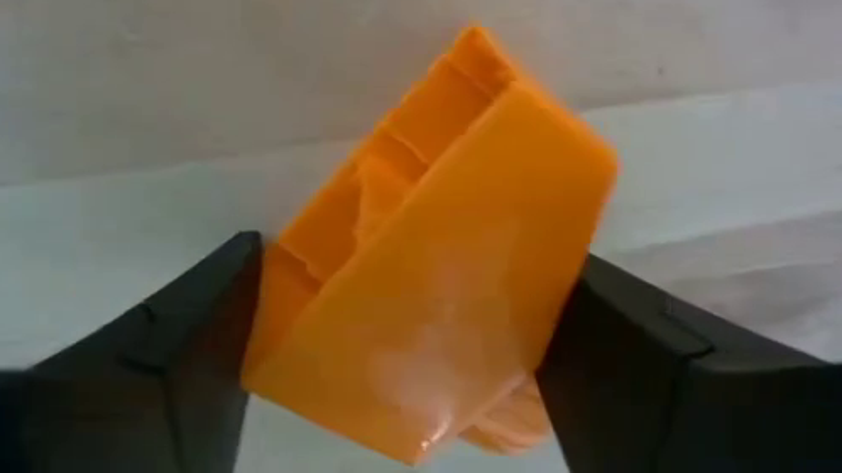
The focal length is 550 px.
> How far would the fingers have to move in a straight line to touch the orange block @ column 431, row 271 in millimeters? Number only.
26
